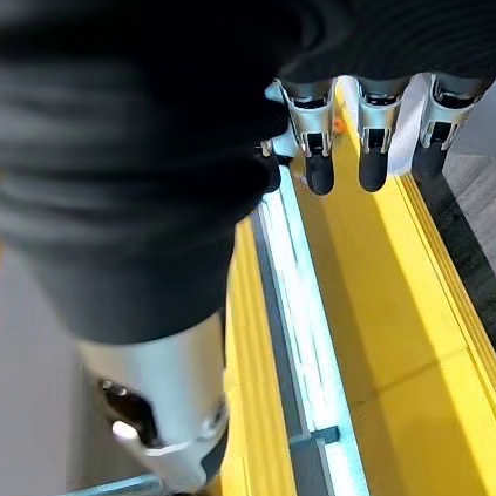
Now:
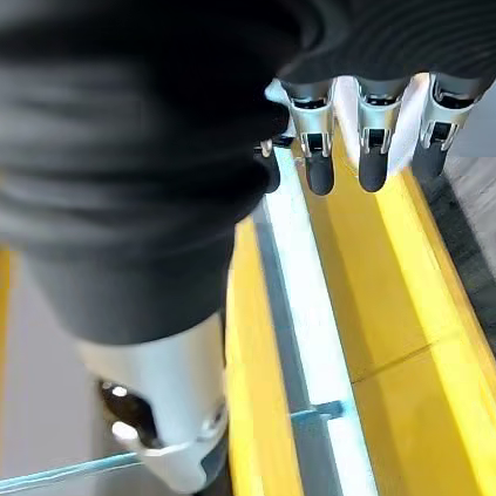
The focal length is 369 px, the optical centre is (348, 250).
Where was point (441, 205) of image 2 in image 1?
[445, 218]
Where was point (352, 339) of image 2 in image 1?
[350, 353]
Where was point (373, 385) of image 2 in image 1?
[374, 407]
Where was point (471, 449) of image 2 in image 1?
[488, 471]
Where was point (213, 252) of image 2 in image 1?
on the gripper
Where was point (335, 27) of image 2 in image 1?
on the gripper
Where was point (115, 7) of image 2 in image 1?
on the gripper
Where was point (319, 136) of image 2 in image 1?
on the gripper
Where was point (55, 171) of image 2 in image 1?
on the gripper
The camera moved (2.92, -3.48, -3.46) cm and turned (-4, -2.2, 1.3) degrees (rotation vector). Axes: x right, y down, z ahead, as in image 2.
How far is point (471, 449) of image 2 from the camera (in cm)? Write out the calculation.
Same point in image 1: (488, 471)
Lens distortion: small
Without the rotation = (488, 471) rotated by (4, 2.2, -1.3) degrees = (503, 437)
Parallax in x = 503 - 471 = 32 px
Pixels from centre = 503 - 348 = 155 px
Depth = (focal length · move right - pixels from centre · move ahead) / parallax = (369 · 2.92 - 155 · (-3.46)) / 32 = (1077.48 - (-536.3)) / 32 = 1613.78 / 32 = 50.4 cm
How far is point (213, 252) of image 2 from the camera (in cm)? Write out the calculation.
Same point in image 1: it moves with the camera, so can't triangulate
Depth ≈ 6.3 cm
